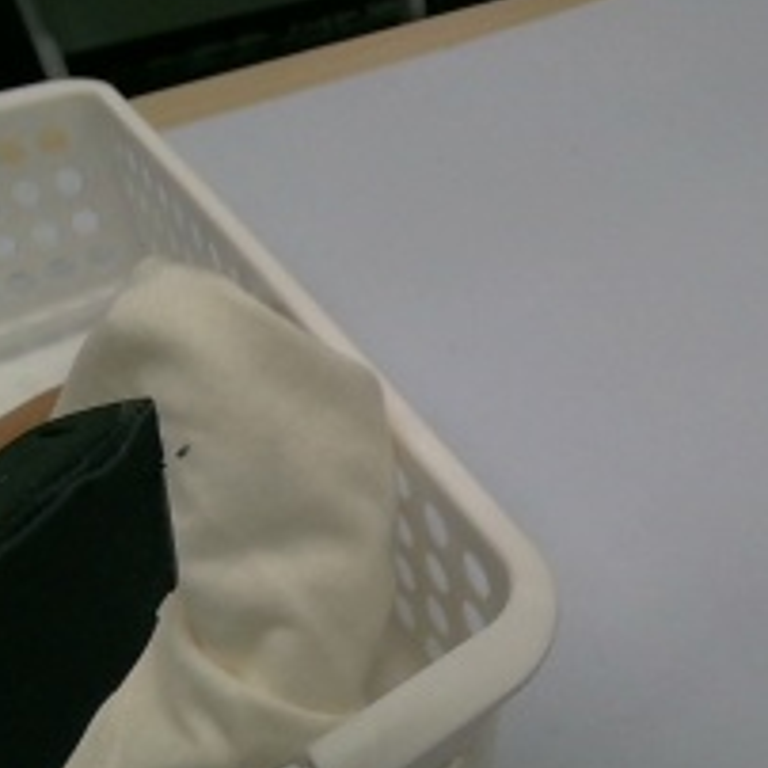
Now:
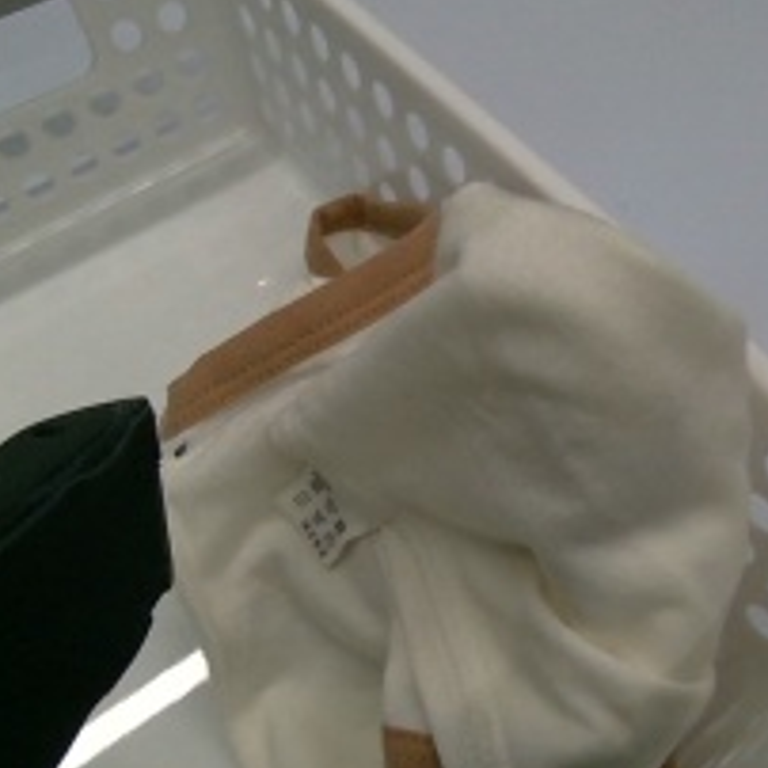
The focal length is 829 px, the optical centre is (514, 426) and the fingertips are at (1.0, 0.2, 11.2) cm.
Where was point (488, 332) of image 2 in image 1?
[132, 367]
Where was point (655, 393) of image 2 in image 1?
[254, 415]
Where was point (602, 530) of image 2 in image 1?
[217, 544]
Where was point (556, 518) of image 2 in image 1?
[178, 531]
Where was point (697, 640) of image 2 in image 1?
[310, 662]
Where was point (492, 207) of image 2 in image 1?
[150, 270]
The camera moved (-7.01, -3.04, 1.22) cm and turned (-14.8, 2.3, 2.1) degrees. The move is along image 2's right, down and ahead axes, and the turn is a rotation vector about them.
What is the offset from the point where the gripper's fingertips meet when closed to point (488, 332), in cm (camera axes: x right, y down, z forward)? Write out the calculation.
In image 1: (132, 367)
Lens distortion: small
Without the rotation = (132, 367) rotated by (14.8, -2.3, -2.1) degrees = (63, 155)
Disparity in x = 63 - 488 = -425 px
Pixels from centre = 63 - 514 = -451 px
Depth = (focal length × move right - pixels from centre × move ahead) / disparity = (829 × (-7.01) - (-451) × 1.22) / (-425) = (-5811.29 - (-550.22)) / (-425) = -5261.07 / (-425) = 12.4 cm
Right of the camera = (x - centre x) × depth / focal length = (488 - 514) × 12.4 / 829 = -0.4 cm
Down from the camera = (y - centre y) × depth / focal length = (332 - 426) × 12.4 / 829 = -1.4 cm
Offset = (right, down, depth) - fingertips = (-0.4, -1.4, 12.4) - (1.0, 0.2, 11.2) = (-1.4, -1.6, 1.2) cm
Between the fingers? no
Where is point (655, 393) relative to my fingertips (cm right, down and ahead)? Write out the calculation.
In image 1: (254, 415)
Lens distortion: small
Without the rotation = (254, 415) rotated by (14.8, -2.3, -2.1) degrees = (202, 204)
Disparity in x = 202 - 655 = -453 px
Pixels from centre = 202 - 514 = -312 px
Depth = (focal length × move right - pixels from centre × move ahead) / disparity = (829 × (-7.01) - (-312) × 1.22) / (-453) = (-5811.29 - (-380.64)) / (-453) = -5430.65 / (-453) = 12.0 cm
Right of the camera = (x - centre x) × depth / focal length = (655 - 514) × 12.0 / 829 = 2.0 cm
Down from the camera = (y - centre y) × depth / focal length = (393 - 426) × 12.0 / 829 = -0.5 cm
Offset = (right, down, depth) - fingertips = (2.0, -0.5, 12.0) - (1.0, 0.2, 11.2) = (1.0, -0.7, 0.8) cm
Between the fingers? maybe
